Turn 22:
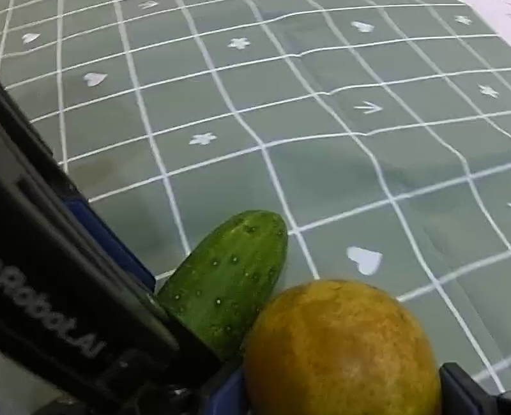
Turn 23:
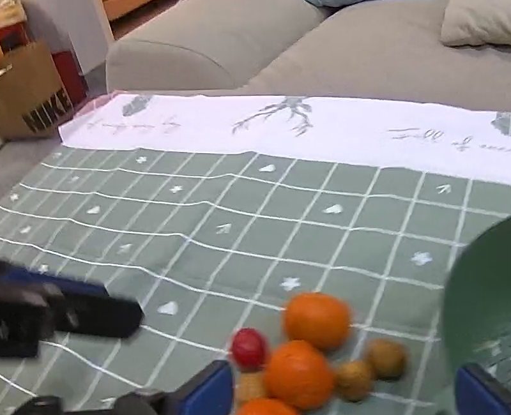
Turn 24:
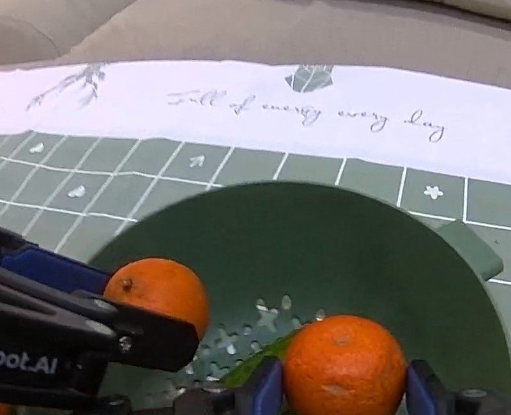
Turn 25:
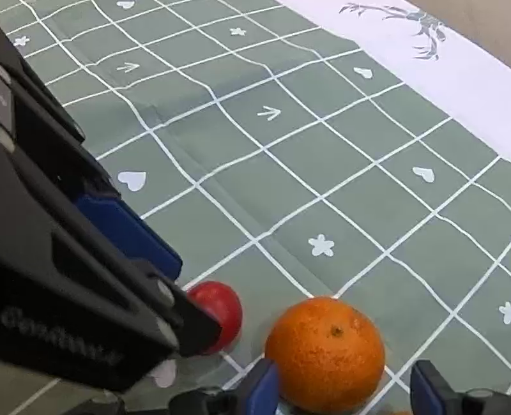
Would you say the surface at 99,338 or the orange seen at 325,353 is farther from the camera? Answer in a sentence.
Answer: I think the orange seen at 325,353.
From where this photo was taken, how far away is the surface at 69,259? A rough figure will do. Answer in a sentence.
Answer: It's 0.08 m away.
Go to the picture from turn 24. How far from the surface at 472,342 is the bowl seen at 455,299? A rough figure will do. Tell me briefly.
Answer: Looks like 0.02 m.
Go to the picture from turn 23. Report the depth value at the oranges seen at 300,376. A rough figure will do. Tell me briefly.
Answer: 0.27 m, roughly.
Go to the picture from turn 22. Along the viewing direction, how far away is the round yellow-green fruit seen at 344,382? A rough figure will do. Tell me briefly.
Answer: 0.10 m or so.
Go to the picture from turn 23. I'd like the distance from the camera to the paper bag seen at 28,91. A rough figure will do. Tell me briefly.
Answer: Close to 1.80 m.
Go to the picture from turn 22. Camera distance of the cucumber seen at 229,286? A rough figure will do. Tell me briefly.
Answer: Estimated at 0.17 m.
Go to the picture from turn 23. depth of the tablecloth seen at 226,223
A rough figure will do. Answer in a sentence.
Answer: The camera is 0.46 m from the tablecloth seen at 226,223.
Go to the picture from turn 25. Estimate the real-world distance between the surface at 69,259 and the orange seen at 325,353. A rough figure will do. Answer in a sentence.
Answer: I'd say 0.11 m.
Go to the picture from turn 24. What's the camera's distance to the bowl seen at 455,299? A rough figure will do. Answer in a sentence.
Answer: It's about 0.19 m away.
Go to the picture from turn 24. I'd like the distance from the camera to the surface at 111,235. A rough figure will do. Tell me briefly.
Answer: 0.34 m or so.
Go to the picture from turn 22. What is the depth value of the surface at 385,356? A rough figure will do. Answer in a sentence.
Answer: The surface at 385,356 sits about 0.11 m away.
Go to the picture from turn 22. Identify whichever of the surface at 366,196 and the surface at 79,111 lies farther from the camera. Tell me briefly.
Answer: The surface at 79,111, I'd say.
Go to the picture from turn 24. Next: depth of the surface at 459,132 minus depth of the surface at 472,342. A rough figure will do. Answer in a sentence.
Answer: It's 0.20 m deeper.
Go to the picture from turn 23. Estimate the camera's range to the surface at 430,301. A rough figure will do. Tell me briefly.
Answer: Maybe 0.33 m.
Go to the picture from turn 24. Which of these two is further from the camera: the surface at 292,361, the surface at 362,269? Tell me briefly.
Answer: Probably the surface at 362,269.
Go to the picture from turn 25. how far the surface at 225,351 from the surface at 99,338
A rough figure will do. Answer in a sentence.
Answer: My estimate is 0.12 m.
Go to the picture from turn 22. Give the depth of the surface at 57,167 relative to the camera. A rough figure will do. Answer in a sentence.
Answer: It's 0.15 m away.
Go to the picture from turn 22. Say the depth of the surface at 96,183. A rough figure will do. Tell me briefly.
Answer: About 0.24 m from the camera.
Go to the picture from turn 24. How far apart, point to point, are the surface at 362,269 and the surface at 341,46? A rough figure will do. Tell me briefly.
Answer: Around 0.35 m, point to point.
